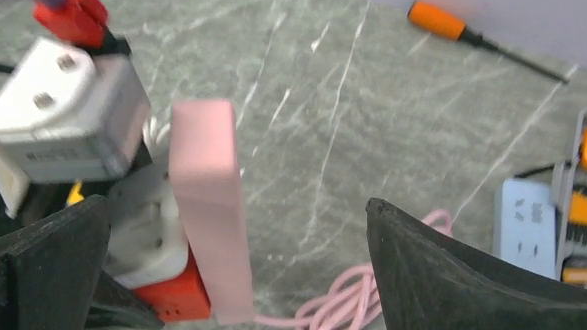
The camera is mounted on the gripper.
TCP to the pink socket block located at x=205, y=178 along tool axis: 0.024 metres.
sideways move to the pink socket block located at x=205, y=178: Left: 0.014 metres.
